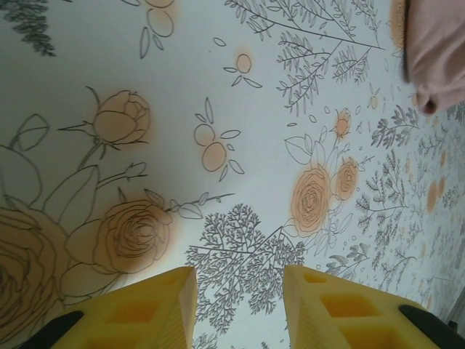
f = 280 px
Is the separation between the pink cloth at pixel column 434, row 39 and the tool tip below 10 centimeters?
=> No.
